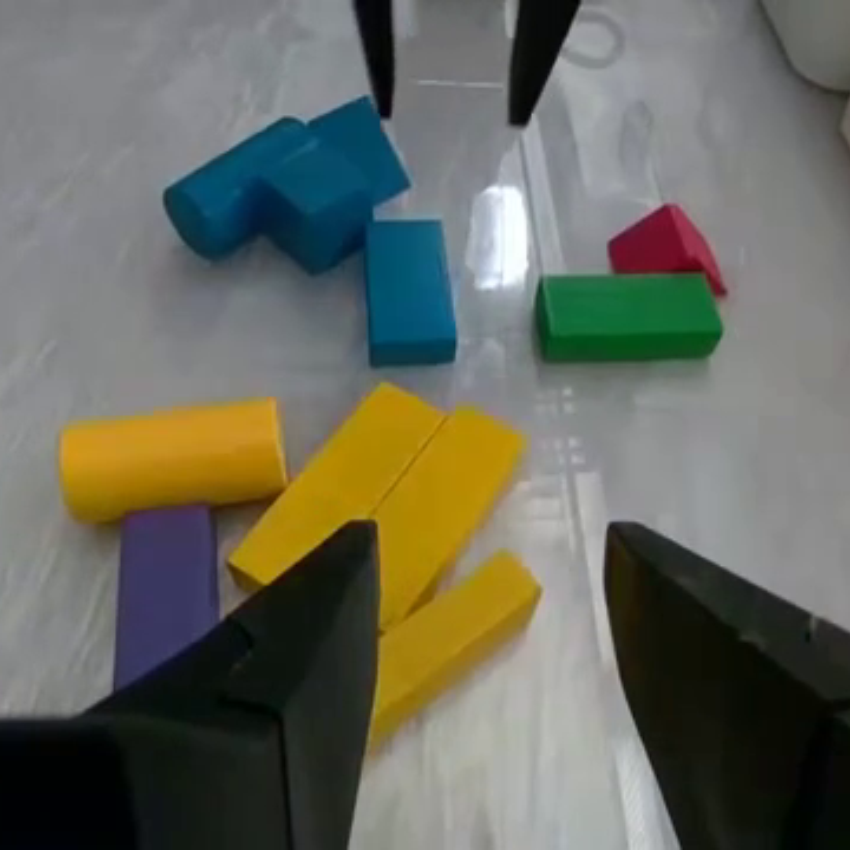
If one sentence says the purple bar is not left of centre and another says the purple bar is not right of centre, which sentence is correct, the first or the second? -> the second
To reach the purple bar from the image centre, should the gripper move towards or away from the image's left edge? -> towards
